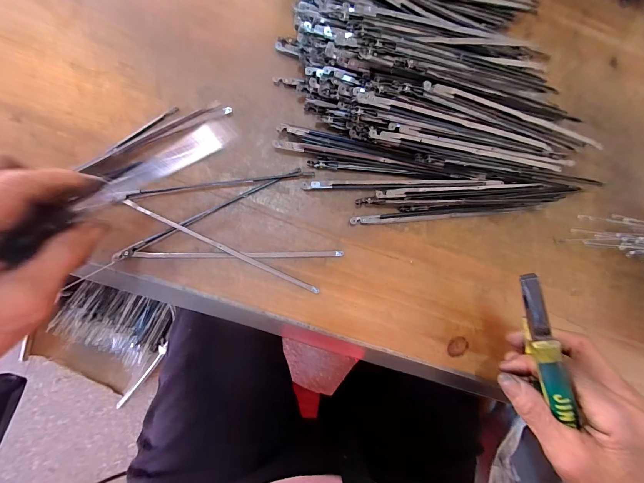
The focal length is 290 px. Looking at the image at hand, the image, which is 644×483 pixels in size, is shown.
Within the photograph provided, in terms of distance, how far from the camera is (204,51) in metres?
0.258

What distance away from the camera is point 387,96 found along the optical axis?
23.3 centimetres

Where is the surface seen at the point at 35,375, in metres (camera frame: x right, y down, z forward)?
(-0.781, 0.364, 0.787)

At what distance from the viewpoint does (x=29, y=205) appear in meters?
0.152

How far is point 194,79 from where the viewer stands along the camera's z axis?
0.257m

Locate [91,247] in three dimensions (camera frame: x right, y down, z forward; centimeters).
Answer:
(-14.6, 0.4, 18.3)

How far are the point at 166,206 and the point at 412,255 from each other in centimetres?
22.3

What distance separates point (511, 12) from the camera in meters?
0.287

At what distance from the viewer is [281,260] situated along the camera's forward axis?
256 mm

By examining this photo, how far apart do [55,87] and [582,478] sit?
480 millimetres

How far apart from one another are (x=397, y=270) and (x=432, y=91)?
153mm

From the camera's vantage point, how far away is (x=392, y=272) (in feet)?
0.882

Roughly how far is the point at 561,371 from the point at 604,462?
56mm

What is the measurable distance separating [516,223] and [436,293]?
10.7 cm

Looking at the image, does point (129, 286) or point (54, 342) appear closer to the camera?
point (129, 286)

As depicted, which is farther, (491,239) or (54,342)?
(54,342)

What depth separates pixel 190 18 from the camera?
256mm

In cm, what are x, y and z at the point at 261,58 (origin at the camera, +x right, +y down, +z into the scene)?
(-5.5, -16.6, 26.2)

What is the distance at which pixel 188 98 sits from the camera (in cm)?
25.5

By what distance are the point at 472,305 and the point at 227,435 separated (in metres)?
0.312

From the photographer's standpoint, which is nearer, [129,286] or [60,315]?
[129,286]

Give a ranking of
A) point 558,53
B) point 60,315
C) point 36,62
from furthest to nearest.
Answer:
point 60,315 > point 558,53 > point 36,62

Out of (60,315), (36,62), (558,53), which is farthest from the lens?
(60,315)
